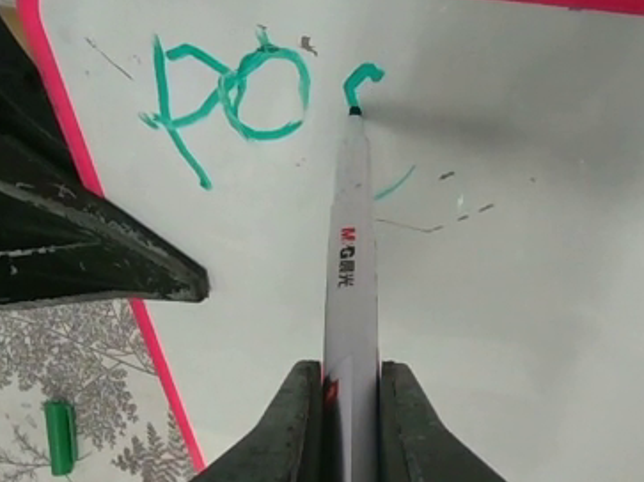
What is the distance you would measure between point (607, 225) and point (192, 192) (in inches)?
4.67

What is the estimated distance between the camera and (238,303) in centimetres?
26.3

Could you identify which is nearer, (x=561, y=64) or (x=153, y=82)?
(x=561, y=64)

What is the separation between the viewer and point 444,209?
0.679ft

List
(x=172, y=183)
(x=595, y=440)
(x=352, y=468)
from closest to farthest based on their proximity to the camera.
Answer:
1. (x=352, y=468)
2. (x=172, y=183)
3. (x=595, y=440)

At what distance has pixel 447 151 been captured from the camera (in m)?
0.194

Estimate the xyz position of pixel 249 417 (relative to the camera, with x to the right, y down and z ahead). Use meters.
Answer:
(-0.030, 0.074, 0.318)

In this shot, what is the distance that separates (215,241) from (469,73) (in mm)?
103

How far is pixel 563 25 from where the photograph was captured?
0.163 metres

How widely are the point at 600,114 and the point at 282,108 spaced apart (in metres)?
0.079

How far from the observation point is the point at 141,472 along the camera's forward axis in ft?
1.399

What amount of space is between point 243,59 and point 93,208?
78mm

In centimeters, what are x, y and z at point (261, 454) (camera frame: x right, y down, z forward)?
(-0.8, 2.7, 9.7)

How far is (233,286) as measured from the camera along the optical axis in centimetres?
25.8

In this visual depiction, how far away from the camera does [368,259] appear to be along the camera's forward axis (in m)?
0.152

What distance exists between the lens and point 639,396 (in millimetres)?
233

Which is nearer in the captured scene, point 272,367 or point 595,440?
point 595,440

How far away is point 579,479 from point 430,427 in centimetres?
19.7

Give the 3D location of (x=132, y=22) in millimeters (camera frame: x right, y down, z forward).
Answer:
(-47, -55, 197)

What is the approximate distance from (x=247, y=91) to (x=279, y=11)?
25 mm

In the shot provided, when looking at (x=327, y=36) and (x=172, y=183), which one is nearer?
(x=327, y=36)

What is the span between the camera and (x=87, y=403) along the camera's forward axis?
0.437 meters

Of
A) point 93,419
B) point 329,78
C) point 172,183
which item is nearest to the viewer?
point 329,78
